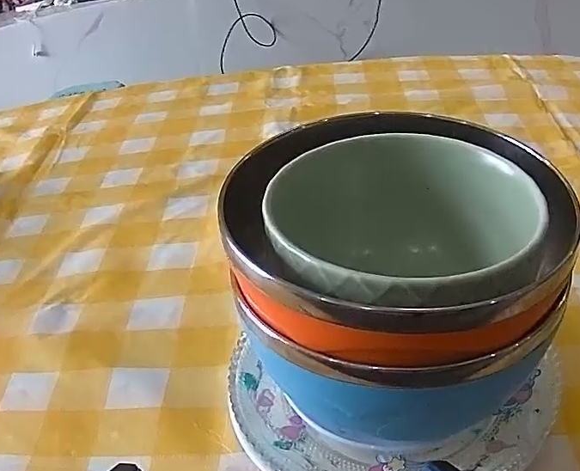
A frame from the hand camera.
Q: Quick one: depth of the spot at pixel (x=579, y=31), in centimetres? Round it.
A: 159 centimetres
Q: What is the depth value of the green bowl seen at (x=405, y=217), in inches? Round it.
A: 10 inches
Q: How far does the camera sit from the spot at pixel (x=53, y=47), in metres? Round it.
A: 1.62 metres
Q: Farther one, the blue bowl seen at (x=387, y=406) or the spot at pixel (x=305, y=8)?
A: The spot at pixel (x=305, y=8)
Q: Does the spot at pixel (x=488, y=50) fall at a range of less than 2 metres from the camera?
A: Yes
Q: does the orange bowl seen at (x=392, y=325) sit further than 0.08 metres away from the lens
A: Yes
